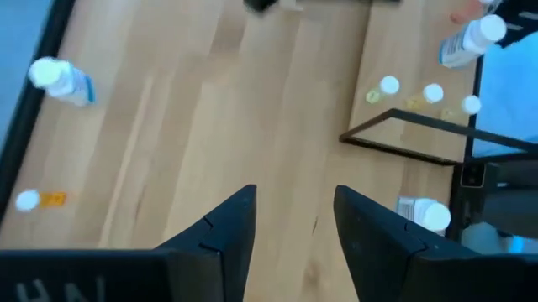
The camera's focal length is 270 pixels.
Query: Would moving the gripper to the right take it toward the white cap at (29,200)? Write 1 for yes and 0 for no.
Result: 0
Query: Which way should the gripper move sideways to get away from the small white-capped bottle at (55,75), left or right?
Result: Right.
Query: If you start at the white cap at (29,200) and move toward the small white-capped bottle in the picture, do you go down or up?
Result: Up.
